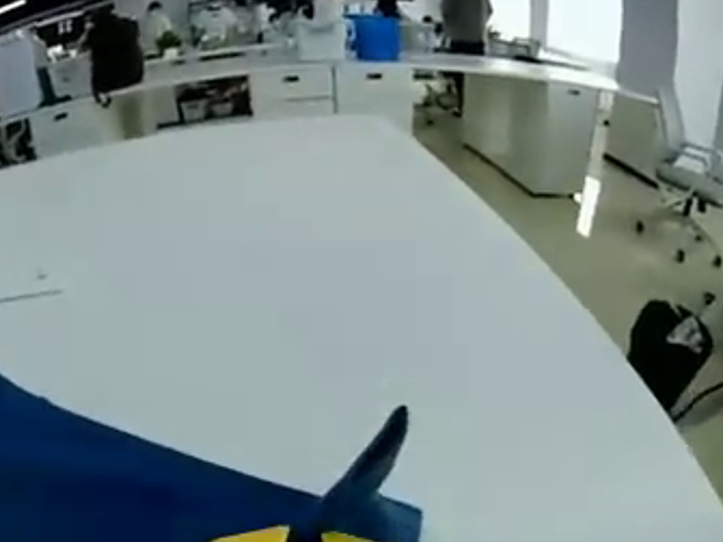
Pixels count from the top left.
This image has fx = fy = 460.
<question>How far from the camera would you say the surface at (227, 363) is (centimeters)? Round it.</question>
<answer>27 cm</answer>
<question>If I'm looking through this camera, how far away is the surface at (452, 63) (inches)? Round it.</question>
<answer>92 in</answer>
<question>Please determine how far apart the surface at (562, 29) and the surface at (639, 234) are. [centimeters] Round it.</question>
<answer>313 cm</answer>
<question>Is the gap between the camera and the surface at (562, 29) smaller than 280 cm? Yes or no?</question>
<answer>no</answer>
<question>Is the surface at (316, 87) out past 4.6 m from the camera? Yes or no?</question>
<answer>no</answer>
